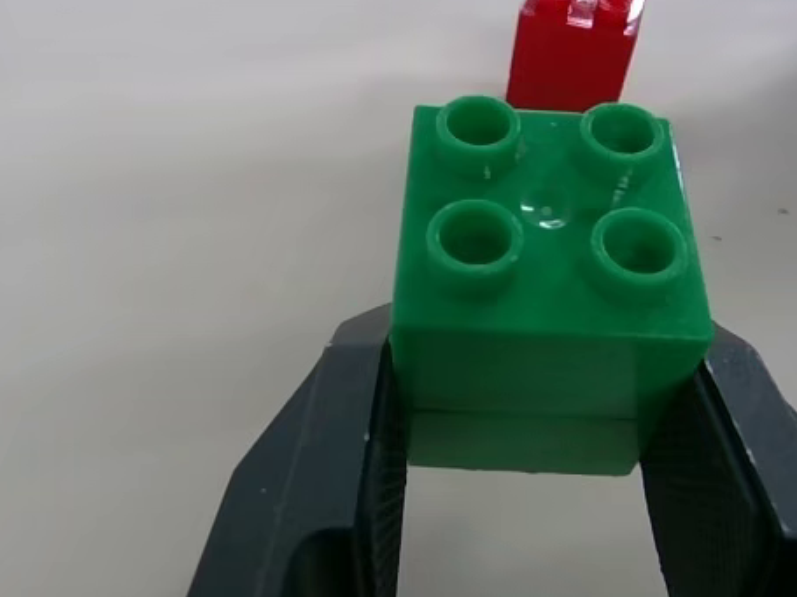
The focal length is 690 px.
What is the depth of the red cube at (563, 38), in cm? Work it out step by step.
Real size ≈ 3.1 cm
Endpoints: (517, 29), (630, 52)
Size in pixels = sqrt((630 - 517)^2 + (52 - 29)^2) = 115 px
Depth = focal length * real size / size in pixels = 690 * 3.1 / 115 = 18.6 cm
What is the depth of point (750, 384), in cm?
7.3
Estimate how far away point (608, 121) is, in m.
0.087
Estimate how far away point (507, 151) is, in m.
0.081
